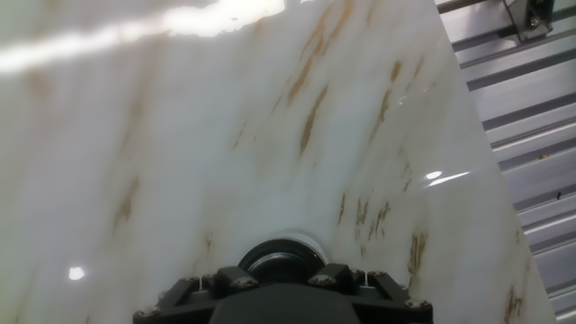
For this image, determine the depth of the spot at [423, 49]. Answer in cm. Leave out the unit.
38.7
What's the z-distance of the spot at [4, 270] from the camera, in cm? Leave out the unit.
36.4
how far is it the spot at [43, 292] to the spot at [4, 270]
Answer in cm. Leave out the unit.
4.2
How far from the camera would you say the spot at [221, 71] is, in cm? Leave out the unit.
38.4
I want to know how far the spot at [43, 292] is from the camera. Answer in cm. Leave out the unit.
36.2
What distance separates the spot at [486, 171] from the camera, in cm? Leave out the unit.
37.6
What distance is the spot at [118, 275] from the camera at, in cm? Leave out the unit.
36.4
